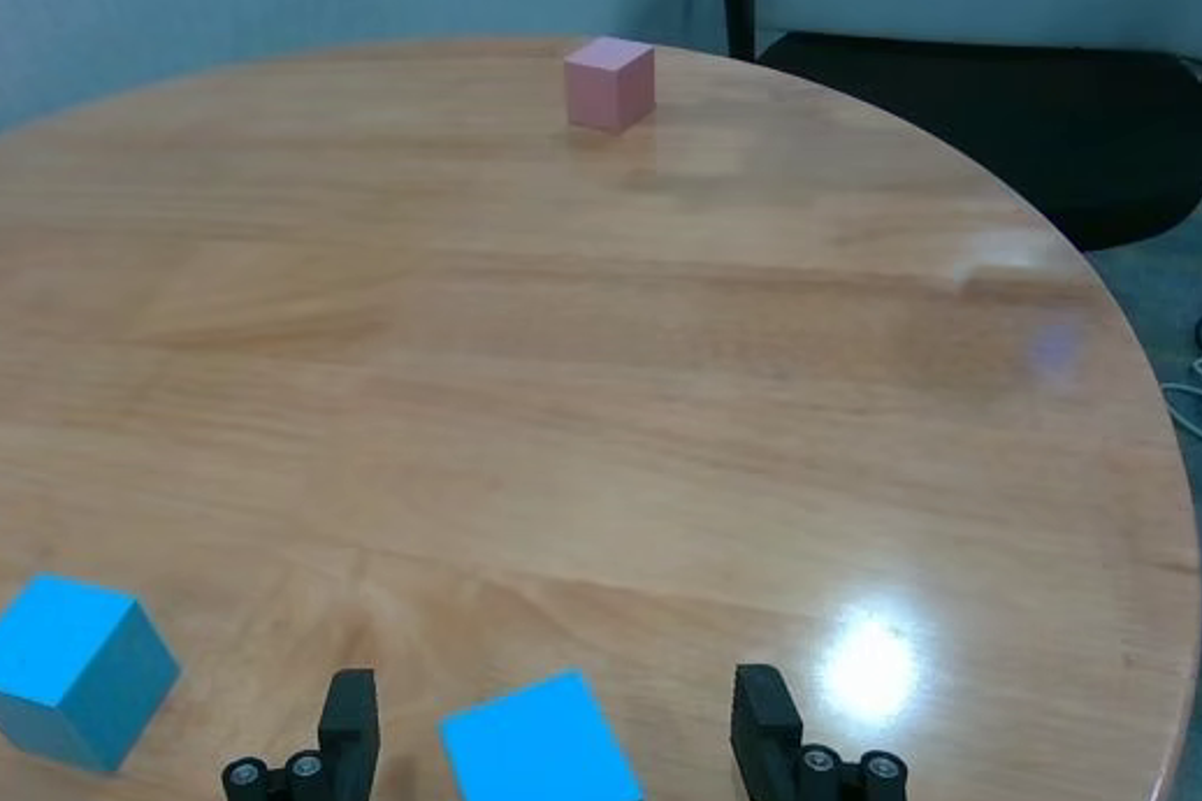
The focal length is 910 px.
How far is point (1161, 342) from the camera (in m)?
1.370
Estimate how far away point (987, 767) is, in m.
0.187
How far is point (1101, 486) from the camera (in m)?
0.236
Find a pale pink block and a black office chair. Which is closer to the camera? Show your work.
Pale pink block: at (609, 84), depth ~ 40.6 cm
Black office chair: at (971, 89), depth ~ 111.2 cm
Comparison: 40.6 < 111.2
Closer to the camera: pale pink block
